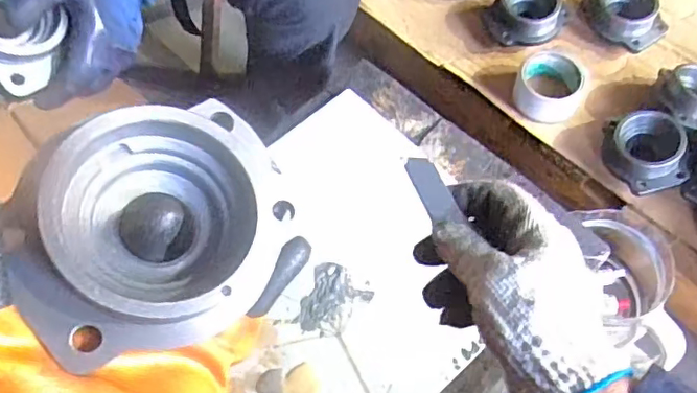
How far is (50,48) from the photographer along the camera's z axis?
562 millimetres

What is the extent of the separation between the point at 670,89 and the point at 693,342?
0.367 metres

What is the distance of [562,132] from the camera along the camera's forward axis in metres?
0.852

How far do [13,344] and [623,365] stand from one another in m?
0.263

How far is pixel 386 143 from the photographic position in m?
0.654

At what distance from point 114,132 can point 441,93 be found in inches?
32.41

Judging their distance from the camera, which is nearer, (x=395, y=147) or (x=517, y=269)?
(x=517, y=269)

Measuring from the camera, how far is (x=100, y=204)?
0.857 feet

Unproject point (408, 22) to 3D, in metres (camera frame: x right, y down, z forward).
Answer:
(0.097, -0.270, 0.960)

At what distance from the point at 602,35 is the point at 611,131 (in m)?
0.192

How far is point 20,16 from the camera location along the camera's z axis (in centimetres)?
54.2

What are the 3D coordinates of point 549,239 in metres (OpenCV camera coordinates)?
(0.105, 0.023, 0.303)

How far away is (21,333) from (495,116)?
0.808 meters

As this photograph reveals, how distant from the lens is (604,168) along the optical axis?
818mm

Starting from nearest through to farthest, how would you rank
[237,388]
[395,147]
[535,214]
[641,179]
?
[535,214] < [237,388] < [395,147] < [641,179]

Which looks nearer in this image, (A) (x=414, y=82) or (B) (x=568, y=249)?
(B) (x=568, y=249)

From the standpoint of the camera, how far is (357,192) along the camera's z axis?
624 millimetres

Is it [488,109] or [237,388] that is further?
[488,109]

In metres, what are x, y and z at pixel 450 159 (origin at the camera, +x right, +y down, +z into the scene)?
(0.112, -0.039, 0.640)

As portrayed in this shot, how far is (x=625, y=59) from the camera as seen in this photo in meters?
0.910

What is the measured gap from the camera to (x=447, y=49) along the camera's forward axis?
3.078ft

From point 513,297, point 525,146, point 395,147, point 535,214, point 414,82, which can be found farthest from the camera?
point 414,82

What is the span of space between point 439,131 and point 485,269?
37.7cm
